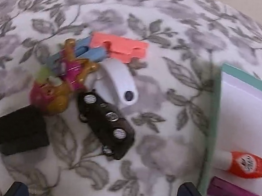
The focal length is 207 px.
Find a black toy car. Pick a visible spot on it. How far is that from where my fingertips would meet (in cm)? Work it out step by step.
Where the fingertips would meet: pixel (100, 182), depth ≈ 13.1 cm
Black toy car: pixel (105, 124), depth ≈ 18.3 cm
Forward = object depth - fingertip depth = 18.3 - 13.1 = 5.2 cm
Right of the fingertips ≈ 0.4 cm
Down from the fingertips ≈ -3.8 cm
Distance = √(forward² + right² + down²) = √(5.2² + 0.4² + (-3.8)²) = 6.5 cm
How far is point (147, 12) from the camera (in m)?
0.286
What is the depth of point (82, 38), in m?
0.262
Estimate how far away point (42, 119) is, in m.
0.176
